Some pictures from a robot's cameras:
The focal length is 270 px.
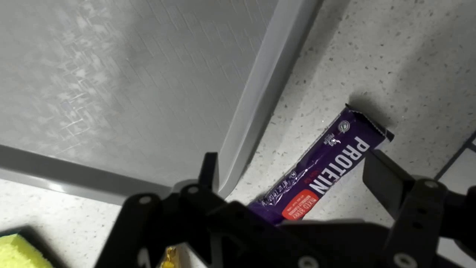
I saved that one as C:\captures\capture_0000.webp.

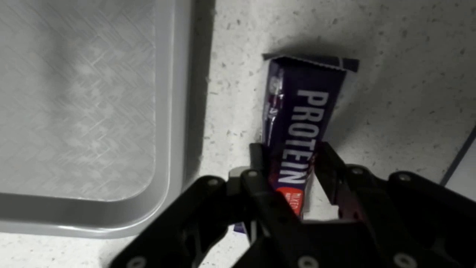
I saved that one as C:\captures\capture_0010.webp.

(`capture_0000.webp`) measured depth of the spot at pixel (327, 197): 25.9cm
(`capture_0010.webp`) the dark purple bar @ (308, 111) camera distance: 13.7cm
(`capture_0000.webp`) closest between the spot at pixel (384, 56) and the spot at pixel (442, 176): the spot at pixel (384, 56)
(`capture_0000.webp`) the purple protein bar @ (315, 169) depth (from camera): 22.2cm
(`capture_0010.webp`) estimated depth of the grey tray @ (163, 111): 15.3cm
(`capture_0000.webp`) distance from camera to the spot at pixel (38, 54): 18.8cm
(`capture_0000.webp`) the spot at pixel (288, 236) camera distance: 7.8cm
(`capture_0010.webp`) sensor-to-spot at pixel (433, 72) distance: 15.6cm
